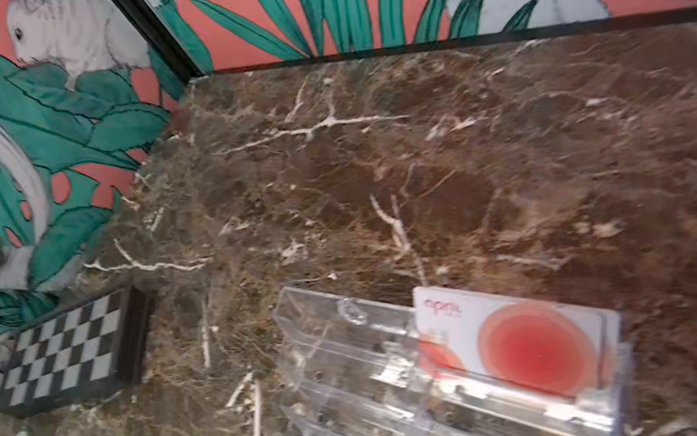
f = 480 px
front-most of the red-orange circle seen at (526, 343), the chequered board seen at (74, 350):
red-orange circle
the chequered board seen at (74, 350) distance from the red-orange circle seen at (526, 343) (centimetres):
50.9
range to the spot at pixel (577, 419) (centimetres):
24.7
the spot at pixel (244, 35) camera distance (centimetres):
72.7
